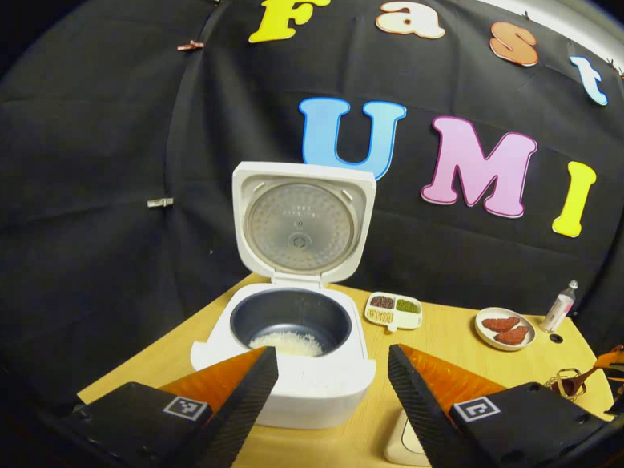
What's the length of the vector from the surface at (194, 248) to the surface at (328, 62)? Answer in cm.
Approximately 92.2 centimeters.
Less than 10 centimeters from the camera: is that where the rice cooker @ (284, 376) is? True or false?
False.
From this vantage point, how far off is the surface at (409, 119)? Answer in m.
Approximately 0.652 meters.
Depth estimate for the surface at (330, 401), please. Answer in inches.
Approximately 8.7 inches.
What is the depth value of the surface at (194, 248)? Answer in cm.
Approximately 95.0 centimeters.
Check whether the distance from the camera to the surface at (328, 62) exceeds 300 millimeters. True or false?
True.
